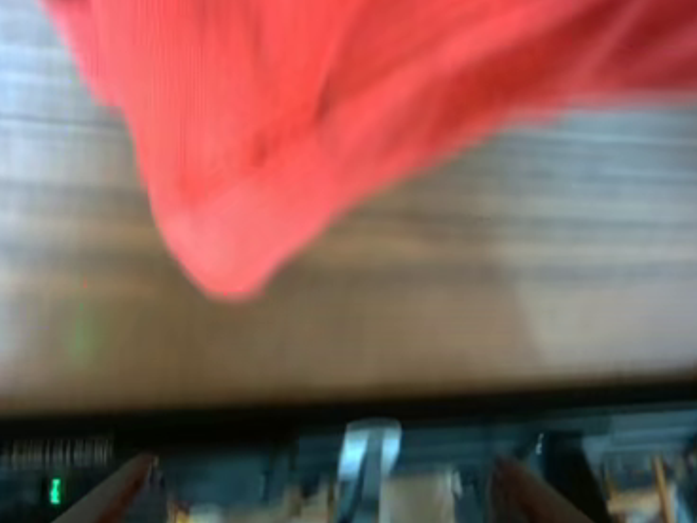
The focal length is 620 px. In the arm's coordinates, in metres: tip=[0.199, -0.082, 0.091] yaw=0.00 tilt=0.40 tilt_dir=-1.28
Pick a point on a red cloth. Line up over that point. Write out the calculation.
Red cloth: at (305, 54)
Where the gripper would land: (283, 113)
Error right in the picture ≈ 0.006 m
Error up in the picture ≈ 0.015 m
Picture right, in the arm's axes = (cos(yaw), sin(yaw)) = (cos(0.00), sin(0.00)) = (1.000, 0.000)
Picture up, in the arm's axes = (-sin(yaw), cos(yaw)) = (0.000, 1.000)
Move = error right * picture right + error up * picture up = 0.006 * (1.000, 0.000) + 0.015 * (0.000, 1.000) = (0.006, 0.015) m
Target = tip + move = (0.199, -0.082) + (0.006, 0.015) = (0.205, -0.067) m
Length of the move = sqrt(0.006^2 + 0.015^2) = 0.016 m
Lined up already (within 0.02 m)? 0.016 < 0.02, so yes
